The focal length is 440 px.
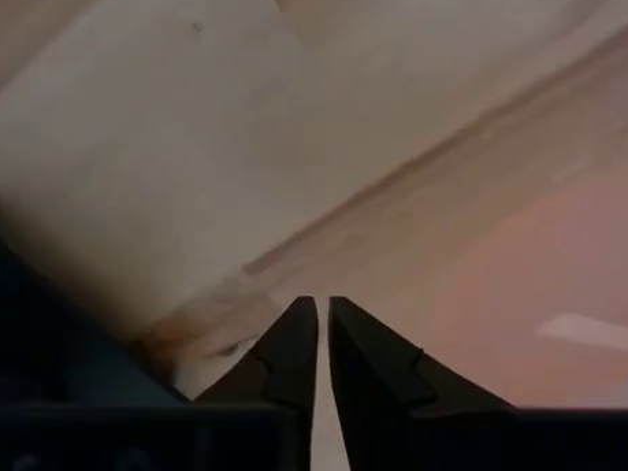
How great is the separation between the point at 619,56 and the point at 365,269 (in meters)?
0.103

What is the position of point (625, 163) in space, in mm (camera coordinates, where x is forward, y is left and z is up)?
(159, -107, 25)

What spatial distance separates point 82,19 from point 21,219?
0.069 metres

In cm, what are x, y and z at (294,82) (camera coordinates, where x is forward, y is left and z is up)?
(13.2, 0.6, 4.5)

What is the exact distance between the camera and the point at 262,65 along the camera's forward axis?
129 mm

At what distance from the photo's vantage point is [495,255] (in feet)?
0.564

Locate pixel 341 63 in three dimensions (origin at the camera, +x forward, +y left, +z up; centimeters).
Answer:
(13.1, -0.8, 5.0)

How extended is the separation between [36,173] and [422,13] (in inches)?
4.97

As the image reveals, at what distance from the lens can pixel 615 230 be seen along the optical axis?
0.173 meters

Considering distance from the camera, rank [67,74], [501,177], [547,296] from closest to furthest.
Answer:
1. [67,74]
2. [501,177]
3. [547,296]

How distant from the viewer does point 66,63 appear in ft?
0.400

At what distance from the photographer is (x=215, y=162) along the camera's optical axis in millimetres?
141

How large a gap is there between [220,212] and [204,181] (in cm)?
1.2

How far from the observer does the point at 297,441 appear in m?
0.037

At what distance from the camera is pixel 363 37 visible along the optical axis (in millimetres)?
128

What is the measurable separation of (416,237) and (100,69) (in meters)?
0.117

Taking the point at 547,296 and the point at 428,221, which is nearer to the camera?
the point at 428,221

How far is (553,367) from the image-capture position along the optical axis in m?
0.209

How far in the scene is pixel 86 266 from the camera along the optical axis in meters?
0.154

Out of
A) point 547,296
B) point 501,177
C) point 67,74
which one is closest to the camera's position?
point 67,74

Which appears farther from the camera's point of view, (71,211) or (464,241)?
(464,241)

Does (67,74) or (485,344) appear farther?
(485,344)
